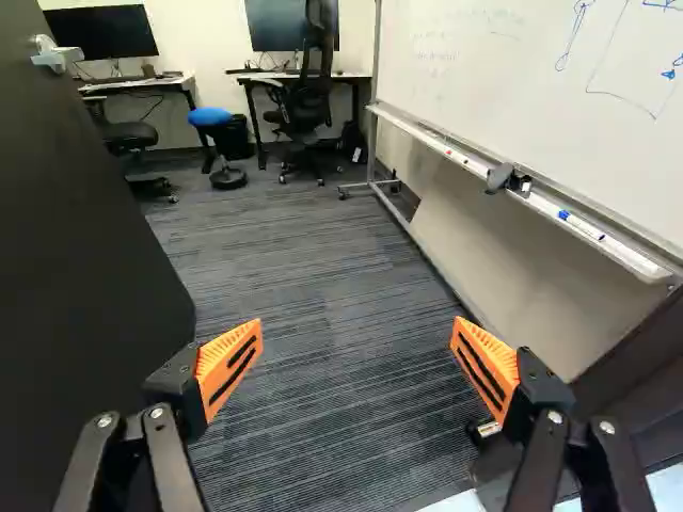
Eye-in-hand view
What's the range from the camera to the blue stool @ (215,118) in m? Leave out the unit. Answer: 1.89
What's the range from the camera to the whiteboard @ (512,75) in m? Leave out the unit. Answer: 0.74
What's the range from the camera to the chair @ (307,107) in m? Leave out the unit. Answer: 2.06
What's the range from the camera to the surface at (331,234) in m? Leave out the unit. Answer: 1.74
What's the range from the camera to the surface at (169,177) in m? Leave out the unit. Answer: 2.45
